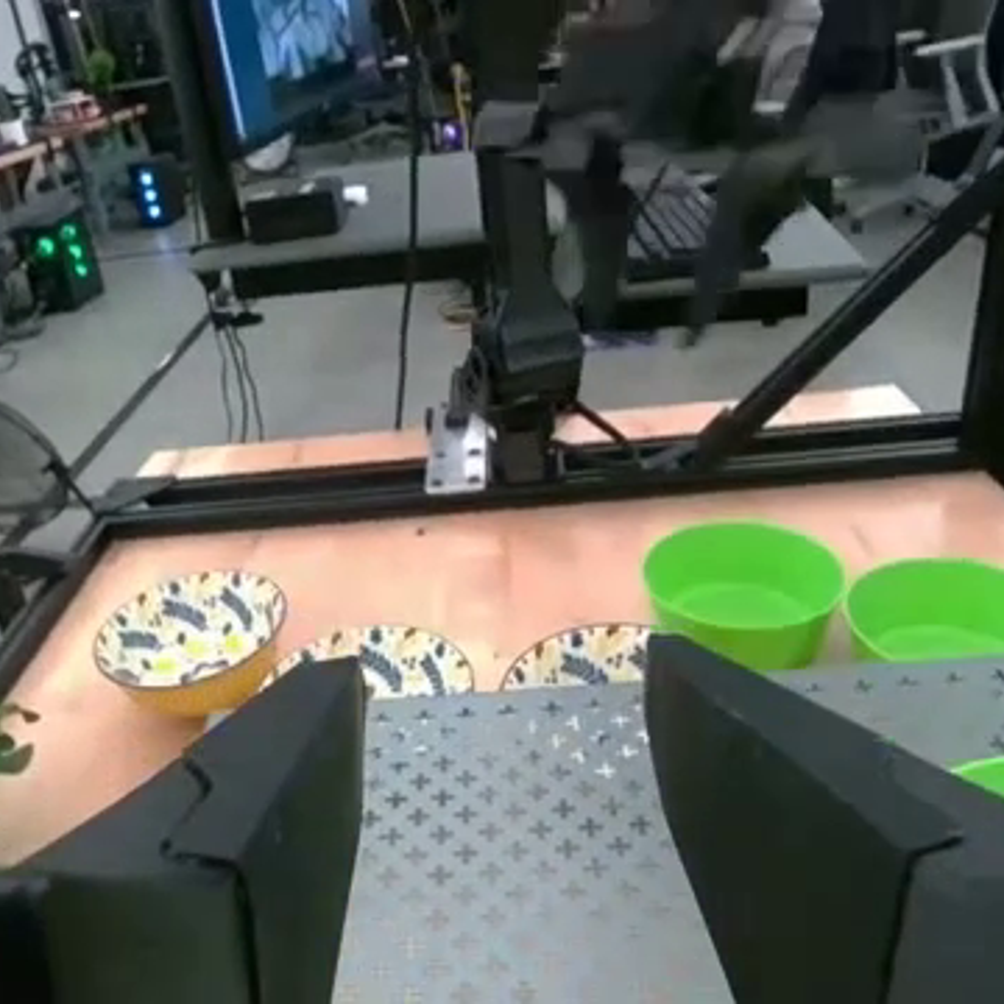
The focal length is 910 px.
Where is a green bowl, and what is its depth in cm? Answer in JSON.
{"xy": [743, 575], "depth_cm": 61.6}
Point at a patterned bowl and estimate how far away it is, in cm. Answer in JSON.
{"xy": [185, 642], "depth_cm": 61.9}
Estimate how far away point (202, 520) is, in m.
0.784
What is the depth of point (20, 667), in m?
0.640
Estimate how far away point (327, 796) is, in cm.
8.4
